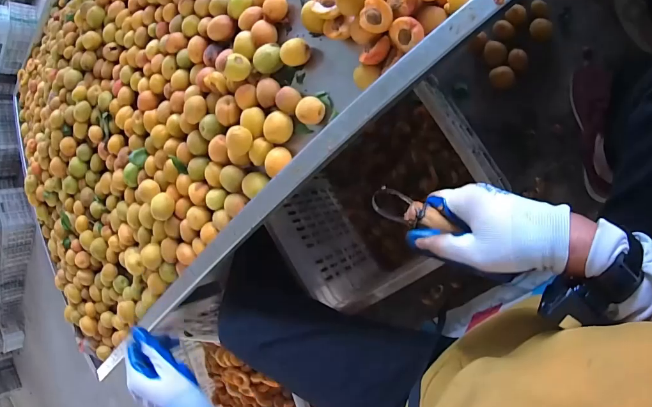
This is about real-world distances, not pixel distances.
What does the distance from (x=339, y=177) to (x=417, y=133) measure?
0.21 m

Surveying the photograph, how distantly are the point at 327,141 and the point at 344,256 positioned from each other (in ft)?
1.38

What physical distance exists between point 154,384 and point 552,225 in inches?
15.66

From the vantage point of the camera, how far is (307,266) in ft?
2.27

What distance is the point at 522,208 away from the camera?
28.3 centimetres

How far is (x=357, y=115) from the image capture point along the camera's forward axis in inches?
15.35

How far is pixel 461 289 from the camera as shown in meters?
0.83

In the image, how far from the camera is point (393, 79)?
36.9 cm

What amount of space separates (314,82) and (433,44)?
0.583 ft

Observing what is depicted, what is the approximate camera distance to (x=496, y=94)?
2.336 feet

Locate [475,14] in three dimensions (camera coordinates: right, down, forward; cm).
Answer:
(13.7, -17.9, 32.0)

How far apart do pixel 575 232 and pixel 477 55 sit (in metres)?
0.55

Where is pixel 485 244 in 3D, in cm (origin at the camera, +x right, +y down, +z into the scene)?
(12.4, 3.3, 28.9)

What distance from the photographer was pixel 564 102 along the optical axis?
647mm

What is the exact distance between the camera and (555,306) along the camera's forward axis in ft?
0.87

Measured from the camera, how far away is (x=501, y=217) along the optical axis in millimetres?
287

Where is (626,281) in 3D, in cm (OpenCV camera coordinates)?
(23.5, 6.4, 23.9)
